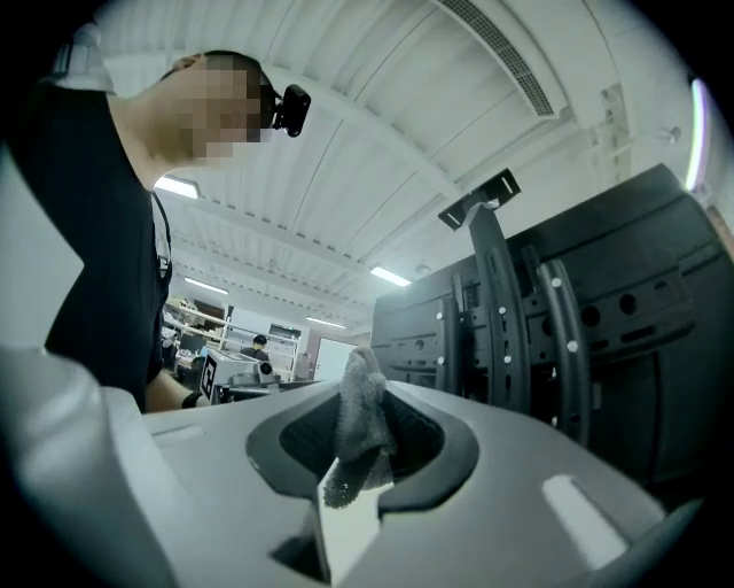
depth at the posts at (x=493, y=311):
0.29 m
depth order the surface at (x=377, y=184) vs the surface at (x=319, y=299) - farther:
the surface at (x=319, y=299)
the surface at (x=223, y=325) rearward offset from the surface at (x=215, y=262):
1.05 m
